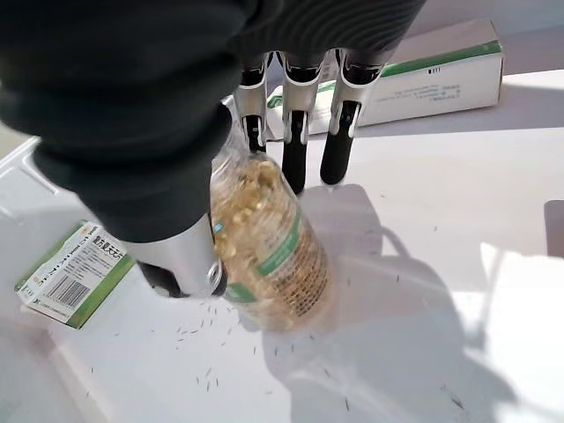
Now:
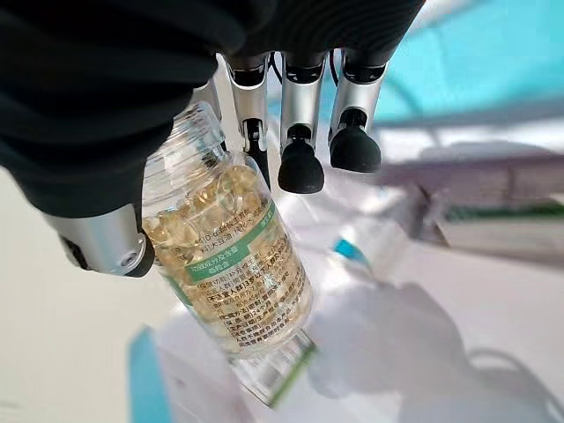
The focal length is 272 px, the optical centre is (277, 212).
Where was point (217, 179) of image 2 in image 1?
moved
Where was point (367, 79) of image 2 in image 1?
on the gripper
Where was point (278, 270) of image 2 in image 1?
moved
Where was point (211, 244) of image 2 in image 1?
moved
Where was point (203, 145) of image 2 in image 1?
moved
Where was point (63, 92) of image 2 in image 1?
on the gripper
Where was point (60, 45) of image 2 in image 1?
on the gripper
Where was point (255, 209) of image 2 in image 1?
moved
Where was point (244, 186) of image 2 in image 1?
moved
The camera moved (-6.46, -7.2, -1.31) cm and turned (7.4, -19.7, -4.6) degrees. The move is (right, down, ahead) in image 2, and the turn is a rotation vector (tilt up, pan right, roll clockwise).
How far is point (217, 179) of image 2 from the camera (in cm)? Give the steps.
Match in image 1: it moved, so can't triangulate
Depth by eye: about 9.0 cm
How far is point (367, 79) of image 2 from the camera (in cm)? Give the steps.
Match in image 1: it moves with the camera, so can't triangulate
Depth by eye: about 9.7 cm
